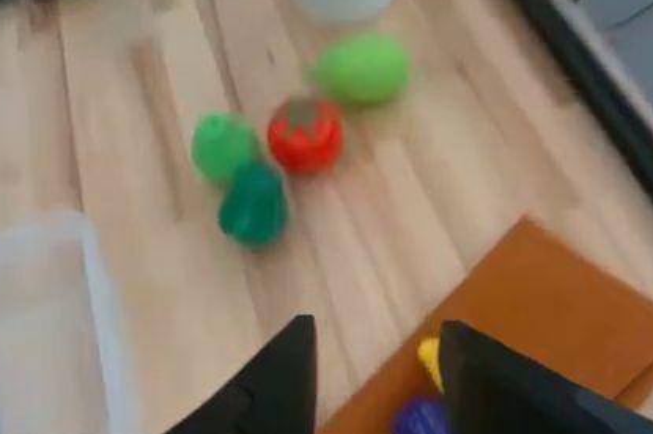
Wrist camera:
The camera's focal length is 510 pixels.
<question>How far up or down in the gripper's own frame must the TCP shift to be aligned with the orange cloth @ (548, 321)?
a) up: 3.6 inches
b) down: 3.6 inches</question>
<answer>b) down: 3.6 inches</answer>
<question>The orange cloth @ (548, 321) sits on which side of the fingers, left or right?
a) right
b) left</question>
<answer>a) right</answer>
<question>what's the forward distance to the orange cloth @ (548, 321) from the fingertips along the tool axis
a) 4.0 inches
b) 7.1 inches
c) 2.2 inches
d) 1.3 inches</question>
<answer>b) 7.1 inches</answer>
